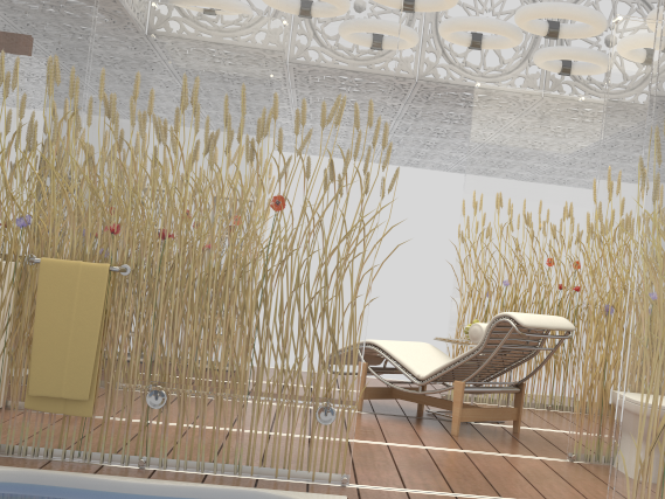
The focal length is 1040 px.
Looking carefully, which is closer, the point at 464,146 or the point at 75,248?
the point at 75,248

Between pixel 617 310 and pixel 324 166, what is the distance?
2.22 metres

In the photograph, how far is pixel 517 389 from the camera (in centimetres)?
681

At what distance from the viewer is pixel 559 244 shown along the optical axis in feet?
27.5

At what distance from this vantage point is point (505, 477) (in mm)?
5174

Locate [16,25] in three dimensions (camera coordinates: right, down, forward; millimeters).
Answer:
(-1345, -962, 4594)

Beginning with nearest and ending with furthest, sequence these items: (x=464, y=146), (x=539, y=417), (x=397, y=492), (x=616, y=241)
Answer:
(x=397, y=492) → (x=616, y=241) → (x=539, y=417) → (x=464, y=146)

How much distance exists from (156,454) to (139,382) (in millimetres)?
367

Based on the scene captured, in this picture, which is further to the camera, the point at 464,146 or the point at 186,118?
the point at 464,146

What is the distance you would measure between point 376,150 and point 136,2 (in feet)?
4.01

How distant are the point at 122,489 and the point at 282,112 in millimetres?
1718

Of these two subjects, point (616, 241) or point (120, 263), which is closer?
point (120, 263)

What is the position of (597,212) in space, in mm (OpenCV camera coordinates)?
(1530, -216, 5874)

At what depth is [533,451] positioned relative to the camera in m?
6.10

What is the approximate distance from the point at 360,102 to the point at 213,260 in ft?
3.11

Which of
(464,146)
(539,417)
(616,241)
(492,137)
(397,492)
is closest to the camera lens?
(397,492)

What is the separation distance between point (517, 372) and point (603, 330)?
2551mm

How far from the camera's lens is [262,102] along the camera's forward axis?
460 cm

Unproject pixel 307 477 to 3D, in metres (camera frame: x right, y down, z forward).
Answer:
(-0.10, 1.00, 4.58)

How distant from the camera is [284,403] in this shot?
15.0 feet

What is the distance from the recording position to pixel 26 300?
4.57m

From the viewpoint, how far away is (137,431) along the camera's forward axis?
15.0 feet

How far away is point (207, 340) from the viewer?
458cm
